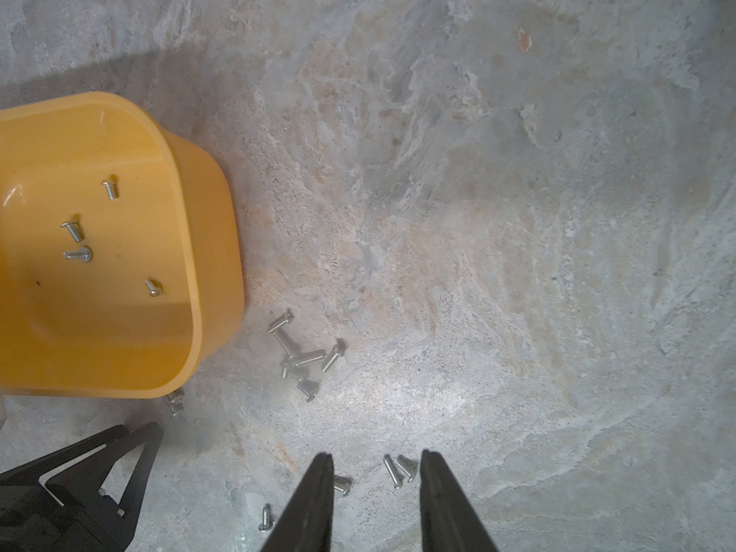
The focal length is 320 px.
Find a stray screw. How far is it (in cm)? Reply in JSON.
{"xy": [388, 462], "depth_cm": 24.6}
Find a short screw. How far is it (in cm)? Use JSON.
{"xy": [284, 318], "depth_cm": 24.1}
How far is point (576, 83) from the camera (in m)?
0.183
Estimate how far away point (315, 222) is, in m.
0.228
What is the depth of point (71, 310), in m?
0.283
